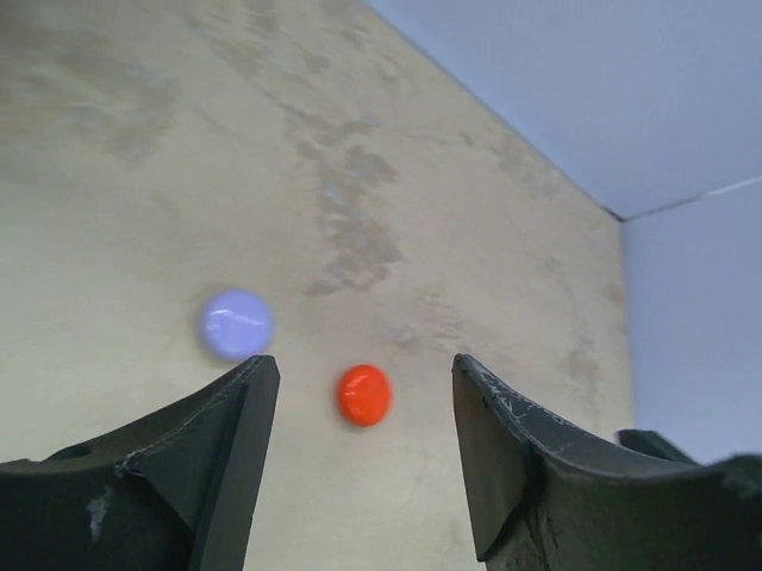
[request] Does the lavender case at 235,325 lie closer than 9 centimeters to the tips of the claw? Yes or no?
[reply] No
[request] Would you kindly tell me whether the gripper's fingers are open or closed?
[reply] Open, with a gap between them
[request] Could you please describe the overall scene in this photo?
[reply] The photo looks down at a beige surface with darker, worn-looking patches, bordered by pale bluish walls at the upper right and right. Two small rounded objects, one lavender and one red, rest on the surface. Two dark gripper fingers reach in from the bottom edge.
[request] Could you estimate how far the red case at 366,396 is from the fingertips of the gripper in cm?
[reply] 22.0 centimeters
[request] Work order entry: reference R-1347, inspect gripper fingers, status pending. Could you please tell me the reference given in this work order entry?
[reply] The reference given is R-1347.
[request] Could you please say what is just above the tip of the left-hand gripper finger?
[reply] It is a small, rounded, shiny lavender object.
